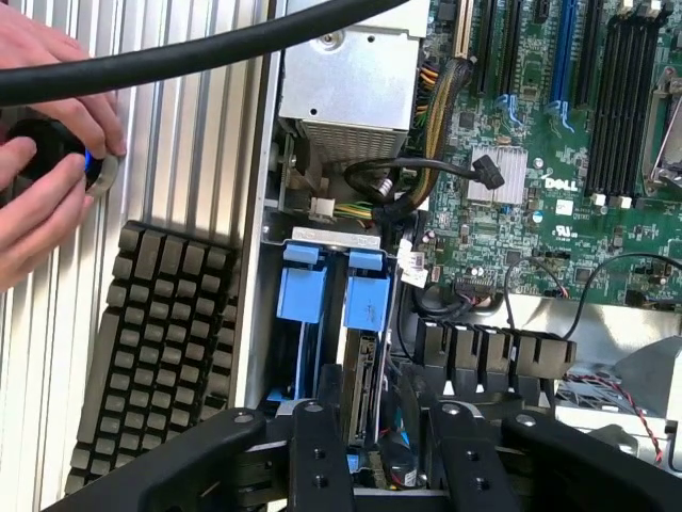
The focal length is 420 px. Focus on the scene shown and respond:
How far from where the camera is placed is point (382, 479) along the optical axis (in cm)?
20.6

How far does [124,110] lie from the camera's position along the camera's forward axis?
14.62 inches

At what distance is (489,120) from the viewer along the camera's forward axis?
341mm

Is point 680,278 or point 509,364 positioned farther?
point 680,278

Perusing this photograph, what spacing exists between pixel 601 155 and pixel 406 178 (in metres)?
0.160

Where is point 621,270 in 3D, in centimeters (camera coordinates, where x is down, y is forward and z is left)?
(0.8, 34.4, -23.3)

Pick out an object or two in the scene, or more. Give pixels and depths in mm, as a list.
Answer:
- black keyboard (160, 340): 347 mm

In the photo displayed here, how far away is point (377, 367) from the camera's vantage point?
22.1 centimetres

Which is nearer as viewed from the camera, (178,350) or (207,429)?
(207,429)

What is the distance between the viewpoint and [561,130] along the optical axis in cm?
34.0

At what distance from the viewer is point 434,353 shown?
10.88 inches

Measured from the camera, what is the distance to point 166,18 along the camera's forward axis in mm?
367

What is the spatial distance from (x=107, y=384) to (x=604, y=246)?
432mm

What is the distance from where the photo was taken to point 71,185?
0.325 metres

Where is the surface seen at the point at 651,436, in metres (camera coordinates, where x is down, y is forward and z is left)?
(0.112, 0.264, -0.198)

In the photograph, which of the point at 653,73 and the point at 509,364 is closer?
the point at 509,364

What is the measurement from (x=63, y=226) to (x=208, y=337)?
0.140 meters

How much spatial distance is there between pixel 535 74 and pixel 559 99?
3.1cm
